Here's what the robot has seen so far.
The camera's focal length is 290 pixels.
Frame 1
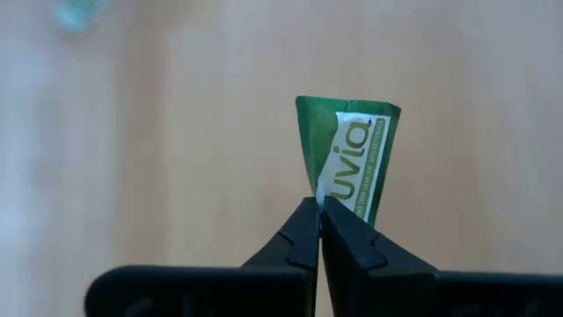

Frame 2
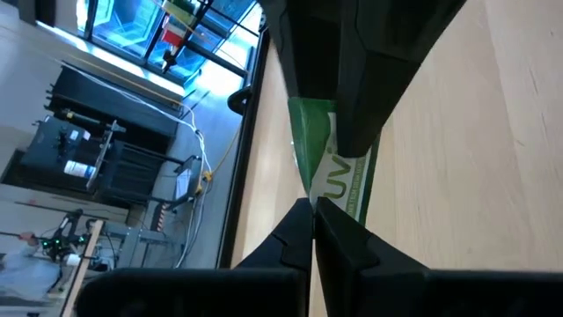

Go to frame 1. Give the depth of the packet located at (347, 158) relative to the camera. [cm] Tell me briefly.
About 10.4 cm from the camera.
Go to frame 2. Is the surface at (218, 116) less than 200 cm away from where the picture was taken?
no
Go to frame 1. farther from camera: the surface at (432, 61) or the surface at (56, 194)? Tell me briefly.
The surface at (56, 194), by depth.
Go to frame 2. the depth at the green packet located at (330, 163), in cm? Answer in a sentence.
It's 10.5 cm away.
